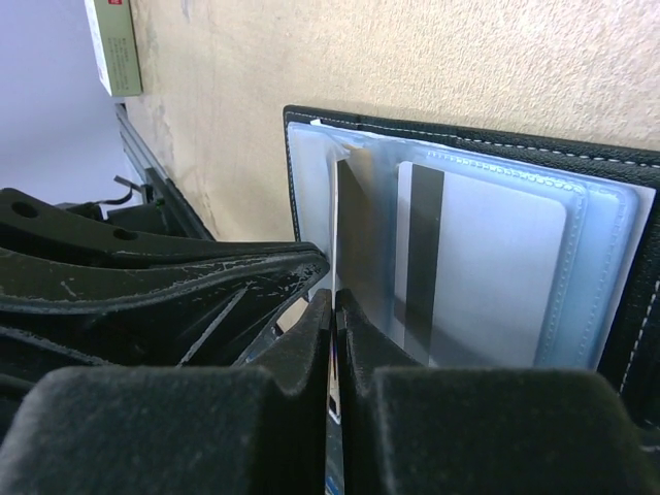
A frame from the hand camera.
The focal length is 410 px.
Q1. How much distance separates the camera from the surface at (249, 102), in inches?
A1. 9.1 in

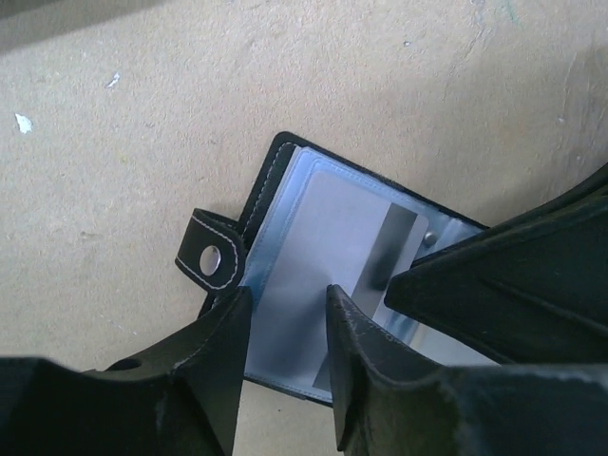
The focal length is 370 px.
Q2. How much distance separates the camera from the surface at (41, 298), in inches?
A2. 5.8 in

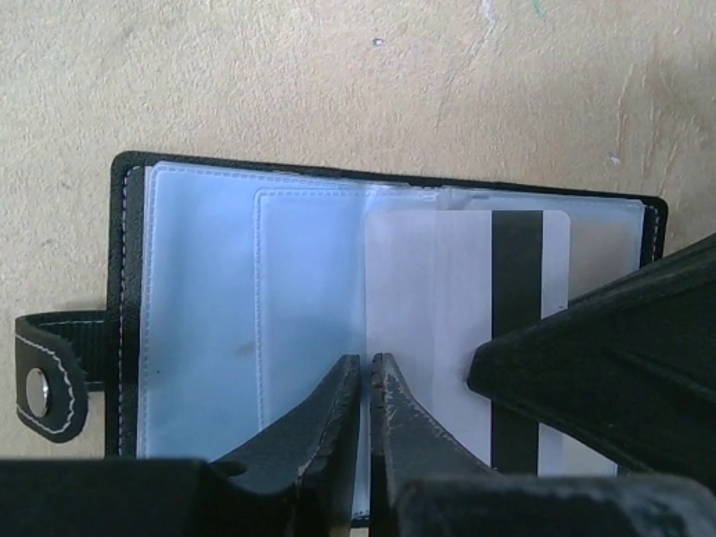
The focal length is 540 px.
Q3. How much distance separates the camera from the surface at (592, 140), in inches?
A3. 6.3 in

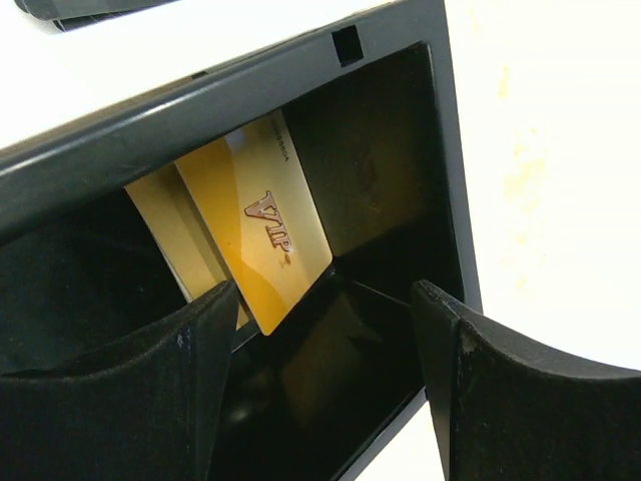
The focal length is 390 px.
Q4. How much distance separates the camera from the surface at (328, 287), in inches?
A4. 7.5 in

